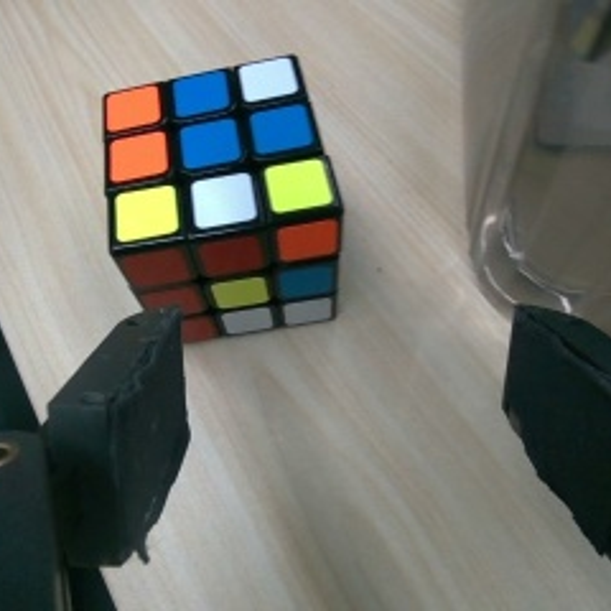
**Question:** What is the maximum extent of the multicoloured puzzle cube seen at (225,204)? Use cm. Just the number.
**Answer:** 7.6

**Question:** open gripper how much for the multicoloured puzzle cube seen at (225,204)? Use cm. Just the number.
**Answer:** 5.4

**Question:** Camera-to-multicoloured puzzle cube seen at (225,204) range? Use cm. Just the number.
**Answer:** 13.2

